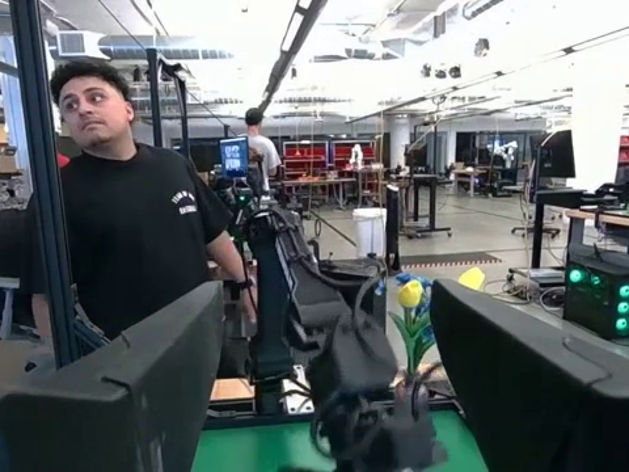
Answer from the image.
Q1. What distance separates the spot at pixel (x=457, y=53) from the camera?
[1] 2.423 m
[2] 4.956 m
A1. 2

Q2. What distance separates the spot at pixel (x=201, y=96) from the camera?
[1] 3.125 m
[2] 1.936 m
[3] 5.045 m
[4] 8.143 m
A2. 3

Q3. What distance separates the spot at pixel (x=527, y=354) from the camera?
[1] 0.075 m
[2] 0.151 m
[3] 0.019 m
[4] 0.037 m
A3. 1

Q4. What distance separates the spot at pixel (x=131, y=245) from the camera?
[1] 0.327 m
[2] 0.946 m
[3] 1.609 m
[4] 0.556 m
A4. 2

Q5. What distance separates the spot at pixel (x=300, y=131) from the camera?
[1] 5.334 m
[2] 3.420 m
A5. 1

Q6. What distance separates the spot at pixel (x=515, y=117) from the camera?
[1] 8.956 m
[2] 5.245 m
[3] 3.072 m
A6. 2

